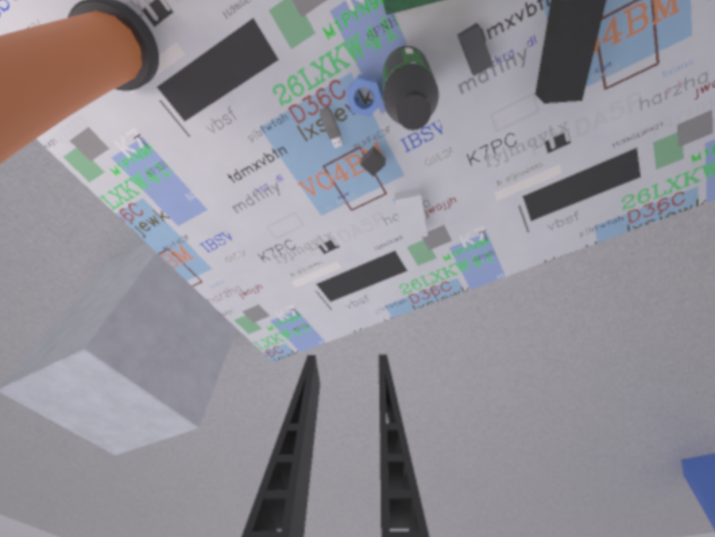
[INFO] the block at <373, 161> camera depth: 20.6 inches.
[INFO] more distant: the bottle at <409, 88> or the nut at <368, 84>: The nut.
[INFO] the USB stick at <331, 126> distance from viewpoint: 20.3 inches.
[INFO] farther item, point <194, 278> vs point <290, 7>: Point <194, 278>.
